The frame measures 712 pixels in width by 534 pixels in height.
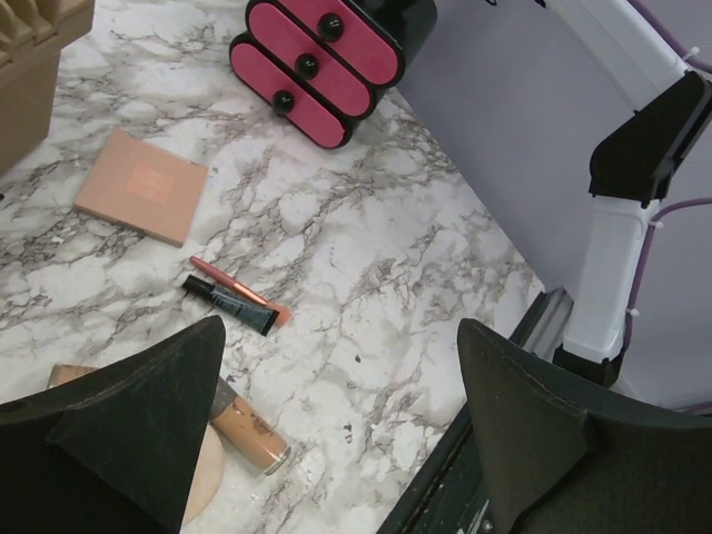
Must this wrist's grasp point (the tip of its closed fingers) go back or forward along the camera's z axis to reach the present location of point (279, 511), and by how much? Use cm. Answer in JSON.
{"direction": "forward", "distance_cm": 23.9}

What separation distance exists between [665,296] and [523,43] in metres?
0.482

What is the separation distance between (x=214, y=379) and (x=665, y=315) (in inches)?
32.66

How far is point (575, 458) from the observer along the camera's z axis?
2.70 inches

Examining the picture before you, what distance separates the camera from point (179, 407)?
11.3cm

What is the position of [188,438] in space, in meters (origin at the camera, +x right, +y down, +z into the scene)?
(-0.047, 0.046, 0.119)

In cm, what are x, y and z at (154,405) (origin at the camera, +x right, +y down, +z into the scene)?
(-4.7, 3.1, 10.0)

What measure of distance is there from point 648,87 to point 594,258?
0.599ft

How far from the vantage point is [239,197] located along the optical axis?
1.682 ft

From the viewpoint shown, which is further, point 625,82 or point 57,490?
point 625,82

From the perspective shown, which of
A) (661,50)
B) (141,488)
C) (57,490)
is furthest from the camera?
(661,50)

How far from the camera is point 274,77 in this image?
1.863ft

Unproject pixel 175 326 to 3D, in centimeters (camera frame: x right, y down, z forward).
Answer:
(-17.3, 5.1, 40.7)

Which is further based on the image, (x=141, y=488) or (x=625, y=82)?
(x=625, y=82)

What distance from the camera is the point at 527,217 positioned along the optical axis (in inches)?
32.27

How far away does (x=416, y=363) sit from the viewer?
21.95 inches

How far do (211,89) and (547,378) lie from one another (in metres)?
0.586

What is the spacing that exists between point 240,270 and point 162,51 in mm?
308

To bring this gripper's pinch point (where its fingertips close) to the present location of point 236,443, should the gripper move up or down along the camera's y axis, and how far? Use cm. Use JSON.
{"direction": "down", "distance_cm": 12.9}

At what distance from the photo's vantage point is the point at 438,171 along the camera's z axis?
2.573 feet

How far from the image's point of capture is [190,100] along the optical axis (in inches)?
21.02

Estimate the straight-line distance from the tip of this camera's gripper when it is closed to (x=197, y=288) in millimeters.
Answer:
310

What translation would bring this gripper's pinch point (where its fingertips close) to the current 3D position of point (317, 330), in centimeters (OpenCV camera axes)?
(-4.1, 4.7, 34.5)

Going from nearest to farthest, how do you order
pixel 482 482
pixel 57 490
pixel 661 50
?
pixel 57 490
pixel 661 50
pixel 482 482

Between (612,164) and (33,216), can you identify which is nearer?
(33,216)

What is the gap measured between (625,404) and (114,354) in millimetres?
391

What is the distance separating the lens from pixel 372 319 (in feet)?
1.794
